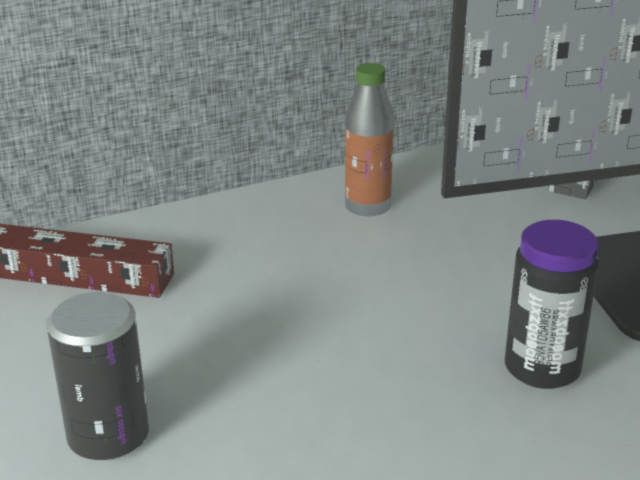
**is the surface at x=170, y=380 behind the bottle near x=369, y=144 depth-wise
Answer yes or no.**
No.

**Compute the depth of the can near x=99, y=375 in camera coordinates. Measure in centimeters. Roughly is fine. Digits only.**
79

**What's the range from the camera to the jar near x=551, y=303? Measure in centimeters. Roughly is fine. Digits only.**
85

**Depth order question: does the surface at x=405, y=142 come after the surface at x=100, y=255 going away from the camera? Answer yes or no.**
Yes.

